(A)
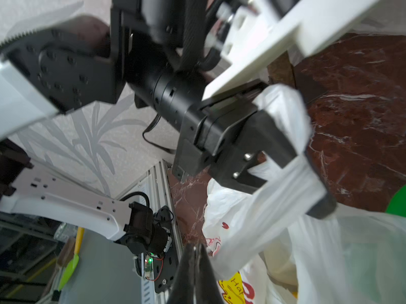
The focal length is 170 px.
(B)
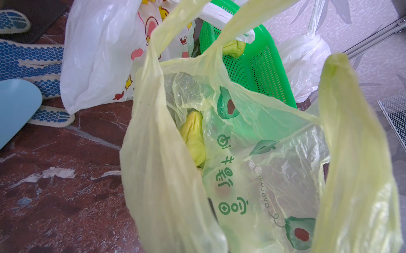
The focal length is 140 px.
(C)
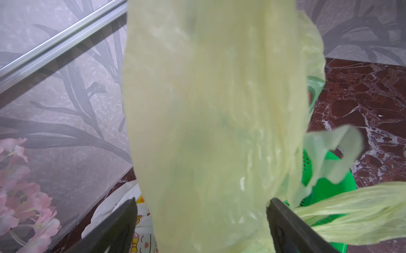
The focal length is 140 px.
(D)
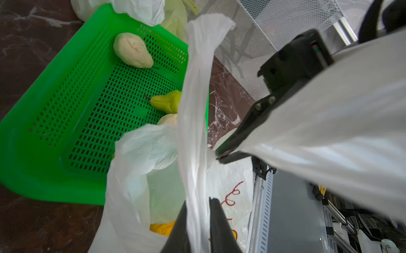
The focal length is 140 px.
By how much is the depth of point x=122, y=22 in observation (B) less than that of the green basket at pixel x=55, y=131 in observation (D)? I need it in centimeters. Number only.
6.4
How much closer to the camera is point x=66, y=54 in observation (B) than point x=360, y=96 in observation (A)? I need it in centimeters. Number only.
24.4
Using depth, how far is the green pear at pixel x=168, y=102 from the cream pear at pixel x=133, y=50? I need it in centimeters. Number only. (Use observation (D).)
13.7
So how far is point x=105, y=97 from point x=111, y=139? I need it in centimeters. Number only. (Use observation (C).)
14.1
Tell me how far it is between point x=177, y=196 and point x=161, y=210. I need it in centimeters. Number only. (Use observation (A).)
6.2
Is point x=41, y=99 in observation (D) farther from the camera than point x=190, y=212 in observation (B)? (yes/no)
yes
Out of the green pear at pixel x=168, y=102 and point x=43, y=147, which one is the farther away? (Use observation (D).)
green pear at pixel x=168, y=102
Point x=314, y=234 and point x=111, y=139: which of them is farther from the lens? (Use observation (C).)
point x=111, y=139
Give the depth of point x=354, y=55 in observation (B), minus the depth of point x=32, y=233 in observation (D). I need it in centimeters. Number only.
46.7
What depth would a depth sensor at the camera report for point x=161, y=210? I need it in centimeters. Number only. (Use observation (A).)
52.2
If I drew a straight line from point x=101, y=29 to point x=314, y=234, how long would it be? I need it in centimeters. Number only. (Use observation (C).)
52.7
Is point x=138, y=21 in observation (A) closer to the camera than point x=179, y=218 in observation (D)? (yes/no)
no
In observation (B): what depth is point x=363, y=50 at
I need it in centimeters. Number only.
63.9
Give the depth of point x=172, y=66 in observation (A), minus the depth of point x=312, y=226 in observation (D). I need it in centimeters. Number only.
-43.6
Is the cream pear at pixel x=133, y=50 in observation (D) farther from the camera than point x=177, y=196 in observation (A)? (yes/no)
no
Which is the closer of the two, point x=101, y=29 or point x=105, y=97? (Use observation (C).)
point x=101, y=29
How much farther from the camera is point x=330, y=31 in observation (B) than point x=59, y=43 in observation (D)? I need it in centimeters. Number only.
28.8
